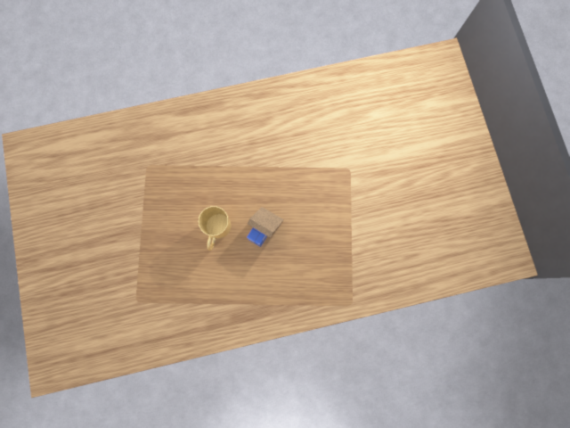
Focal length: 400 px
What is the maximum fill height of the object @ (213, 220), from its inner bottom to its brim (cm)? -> 9
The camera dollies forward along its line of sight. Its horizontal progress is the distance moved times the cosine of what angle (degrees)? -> 80
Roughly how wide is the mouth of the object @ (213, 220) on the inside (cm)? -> 8
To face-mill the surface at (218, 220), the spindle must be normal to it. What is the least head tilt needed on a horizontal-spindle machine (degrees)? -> 90
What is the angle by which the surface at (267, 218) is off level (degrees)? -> 54
